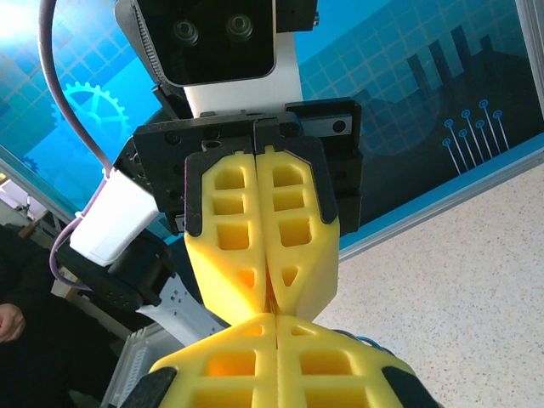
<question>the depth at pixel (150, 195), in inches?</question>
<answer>The depth is 11.9 inches.</answer>
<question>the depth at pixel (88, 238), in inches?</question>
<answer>The depth is 14.7 inches.</answer>
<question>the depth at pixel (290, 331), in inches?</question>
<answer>The depth is 3.1 inches.</answer>
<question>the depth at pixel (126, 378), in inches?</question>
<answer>The depth is 36.6 inches.</answer>
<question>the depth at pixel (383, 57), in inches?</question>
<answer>The depth is 24.9 inches.</answer>
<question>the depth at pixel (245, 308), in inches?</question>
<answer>The depth is 3.8 inches.</answer>
